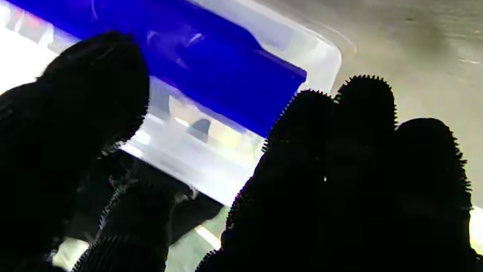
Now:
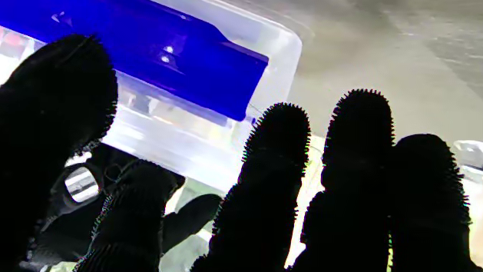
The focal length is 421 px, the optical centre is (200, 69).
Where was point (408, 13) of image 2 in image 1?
[470, 38]
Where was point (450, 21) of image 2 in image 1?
out of view
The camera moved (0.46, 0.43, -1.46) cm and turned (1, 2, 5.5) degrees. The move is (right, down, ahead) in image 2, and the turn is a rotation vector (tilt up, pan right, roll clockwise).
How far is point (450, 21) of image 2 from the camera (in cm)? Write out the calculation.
Same point in image 1: out of view, so can't triangulate
Depth by eye: about 12.4 cm
